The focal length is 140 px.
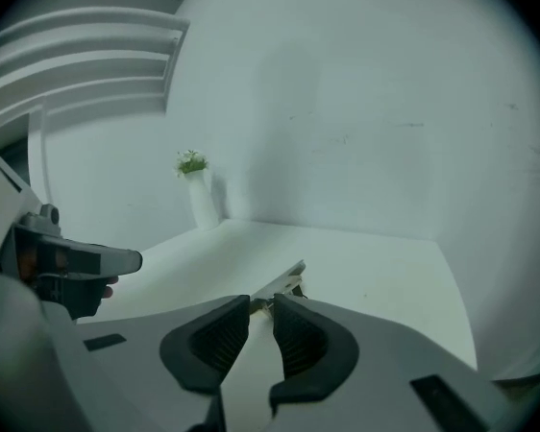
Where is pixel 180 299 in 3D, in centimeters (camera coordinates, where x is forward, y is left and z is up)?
(21.6, 16.5, -15.2)

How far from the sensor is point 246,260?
30.8cm

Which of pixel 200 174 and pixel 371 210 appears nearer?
pixel 371 210

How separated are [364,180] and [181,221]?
3.891 ft

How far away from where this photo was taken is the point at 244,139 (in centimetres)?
47.6

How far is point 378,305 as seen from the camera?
14.5cm

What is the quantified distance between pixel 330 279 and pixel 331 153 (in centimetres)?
28.4

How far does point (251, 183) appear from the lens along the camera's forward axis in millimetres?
520

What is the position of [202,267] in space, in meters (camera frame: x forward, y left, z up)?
(0.308, 0.159, -0.120)

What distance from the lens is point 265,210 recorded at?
1.683ft

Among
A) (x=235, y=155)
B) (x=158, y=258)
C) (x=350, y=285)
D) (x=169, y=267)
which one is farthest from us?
(x=235, y=155)

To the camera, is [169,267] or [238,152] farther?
[238,152]

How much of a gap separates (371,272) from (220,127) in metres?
0.68

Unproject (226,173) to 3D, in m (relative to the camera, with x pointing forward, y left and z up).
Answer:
(0.591, 0.185, 0.183)

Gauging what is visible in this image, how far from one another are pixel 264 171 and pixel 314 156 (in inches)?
6.83

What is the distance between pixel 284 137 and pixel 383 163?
0.26 m

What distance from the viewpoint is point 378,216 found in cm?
29.6

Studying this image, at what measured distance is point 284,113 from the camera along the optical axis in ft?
1.19

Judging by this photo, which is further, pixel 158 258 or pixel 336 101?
pixel 158 258

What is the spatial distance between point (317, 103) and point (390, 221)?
32.9 cm

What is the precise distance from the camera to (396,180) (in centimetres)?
25.3

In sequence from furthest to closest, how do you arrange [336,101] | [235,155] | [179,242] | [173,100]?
[173,100] → [235,155] → [179,242] → [336,101]

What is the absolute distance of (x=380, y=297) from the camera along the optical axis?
15.6 centimetres
